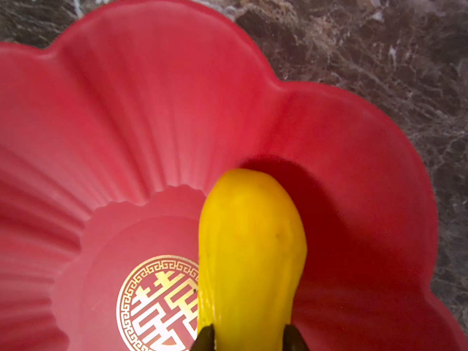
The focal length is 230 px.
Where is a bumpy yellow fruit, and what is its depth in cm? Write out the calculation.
Pixel: (253, 240)
Edges: (199, 286), (296, 287)
Apparent size = sqrt((296 - 199)^2 + (287 - 286)^2) = 97 px
True size ≈ 3.8 cm
Depth = focal length * true size / apparent size = 230 * 3.8 / 97 = 9.0 cm
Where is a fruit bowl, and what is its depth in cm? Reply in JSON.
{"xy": [82, 141], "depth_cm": 11.0}
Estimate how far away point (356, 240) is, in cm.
10.0
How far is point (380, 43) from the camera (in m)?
0.135
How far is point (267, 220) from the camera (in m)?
0.089
